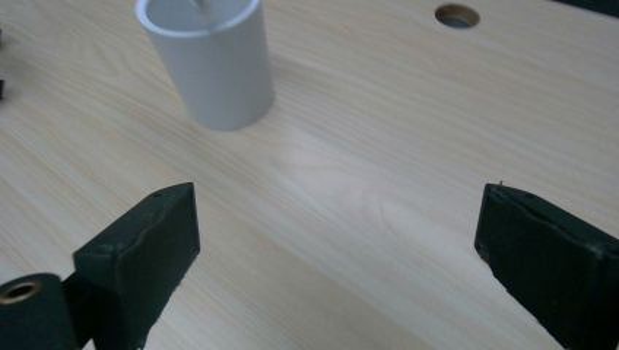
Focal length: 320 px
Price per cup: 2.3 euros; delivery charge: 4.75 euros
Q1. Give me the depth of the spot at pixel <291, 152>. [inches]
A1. 10.4

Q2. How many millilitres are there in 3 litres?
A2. 3000 millilitres

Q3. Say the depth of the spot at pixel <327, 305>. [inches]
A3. 7.9

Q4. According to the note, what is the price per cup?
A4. 2.3 euros

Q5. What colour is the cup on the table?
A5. Pale grey or white

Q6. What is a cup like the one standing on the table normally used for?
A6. It is normally used for holding drinks or small items.

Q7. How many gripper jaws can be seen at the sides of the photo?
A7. There are two gripper jaws.

